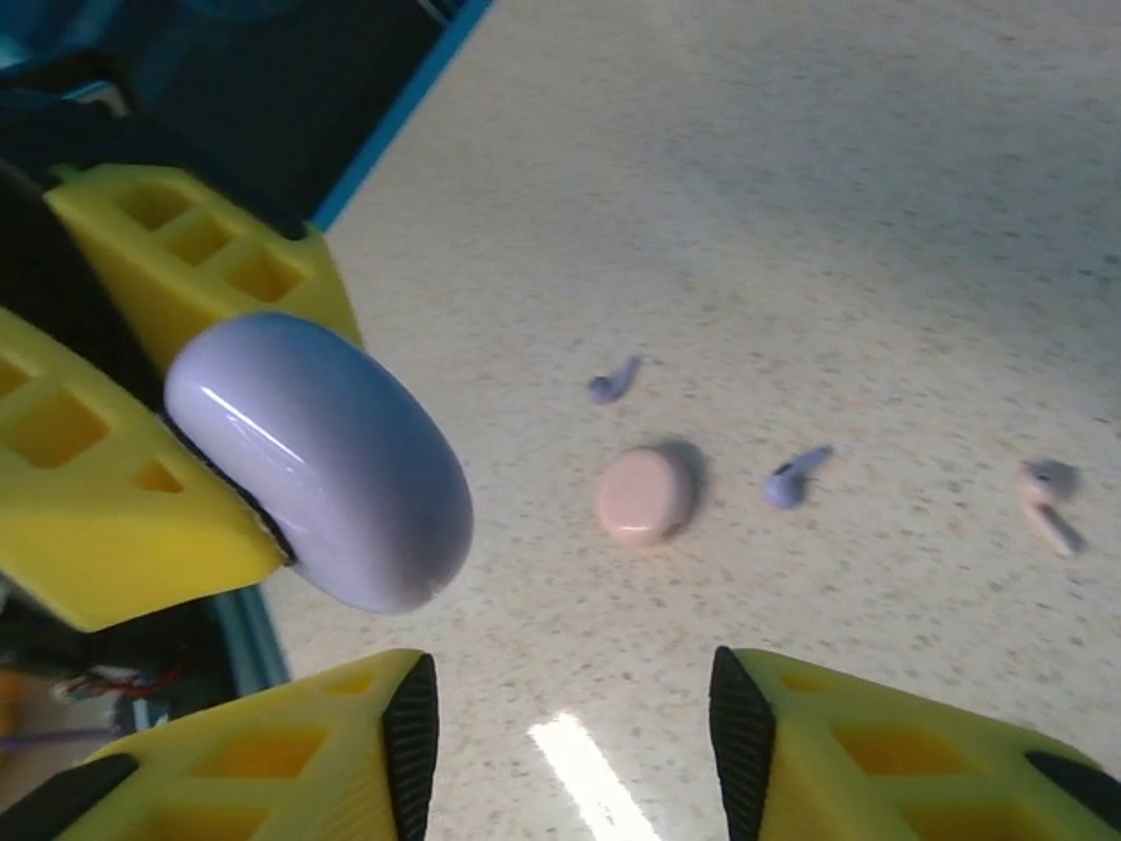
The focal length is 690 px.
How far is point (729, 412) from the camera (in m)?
0.338
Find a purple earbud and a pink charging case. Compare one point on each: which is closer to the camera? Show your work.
Purple earbud: pixel (612, 381), depth ≈ 38.5 cm
Pink charging case: pixel (640, 494), depth ≈ 32.6 cm
Compare the depths: 32.6 < 38.5
Answer: pink charging case
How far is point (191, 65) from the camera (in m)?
0.633
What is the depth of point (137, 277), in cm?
10.9
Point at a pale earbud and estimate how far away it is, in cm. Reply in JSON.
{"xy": [1048, 508], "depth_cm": 24.2}
